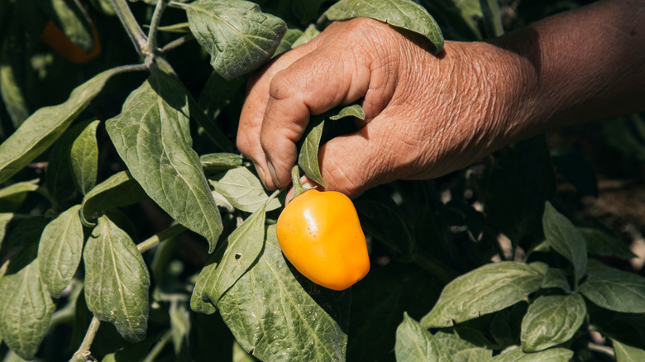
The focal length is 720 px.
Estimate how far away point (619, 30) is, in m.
0.345
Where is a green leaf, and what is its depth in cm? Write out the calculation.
Location: (166, 154)
Opposite edges: (136, 89), (209, 251)
Apparent size = √((209 − 136)² + (251 − 89)²) = 178 px
True size ≈ 7.1 cm
Distance from the camera = focal length × true size / apparent size = 720 × 7.1 / 178 = 28.7 cm
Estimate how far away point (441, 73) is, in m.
0.308
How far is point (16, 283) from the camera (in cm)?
33.1
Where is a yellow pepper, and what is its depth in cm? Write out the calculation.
Location: (324, 239)
Opposite edges: (297, 196), (352, 284)
Apparent size = √((352 − 297)² + (284 − 196)²) = 104 px
True size ≈ 4.0 cm
Distance from the camera = focal length × true size / apparent size = 720 × 4.0 / 104 = 27.7 cm
